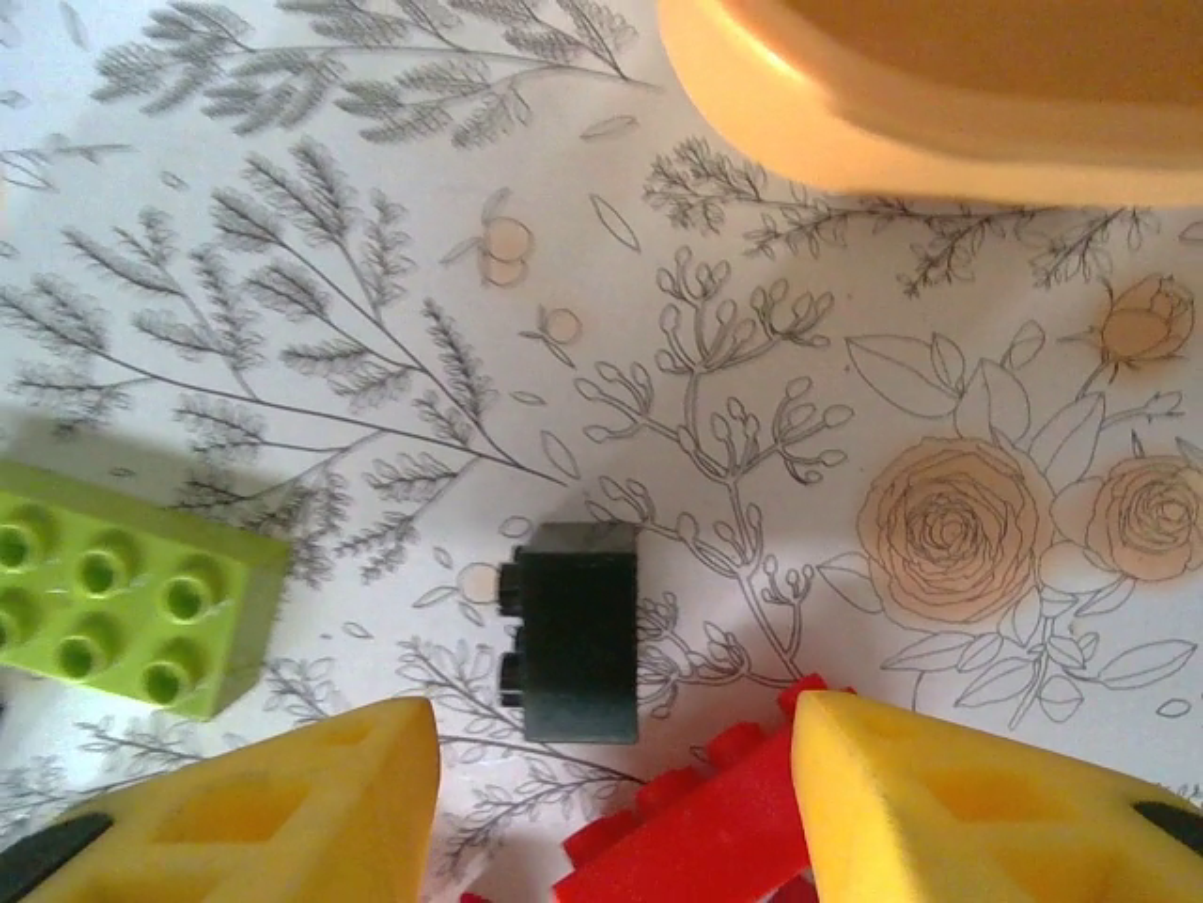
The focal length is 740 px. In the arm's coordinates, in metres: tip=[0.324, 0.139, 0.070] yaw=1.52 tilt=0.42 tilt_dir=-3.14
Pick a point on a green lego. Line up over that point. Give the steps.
Green lego: pixel (140, 601)
Where the gripper would land: (618, 657)
Offset right in the image ≈ -0.088 m
Offset up in the image ≈ 0.009 m
Image right, in the arm's axes = (cos(yaw), sin(yaw)) = (cos(1.52), sin(1.52)) = (0.051, 0.999)
Image up, in the arm's axes = (-sin(yaw), cos(yaw)) = (-0.999, 0.051)
Move = offset right × image right + offset up × image up = -0.088 × (0.051, 0.999) + 0.009 × (-0.999, 0.051) = (-0.013, -0.087) m
Target = tip + move = (0.324, 0.139) + (-0.013, -0.087) = (0.311, 0.052) m
Distance to move = √((-0.013)² + (-0.087)²) = 0.088 m
Lined up to begin with (within 0.02 m)? 0.088 ≥ 0.02, so no
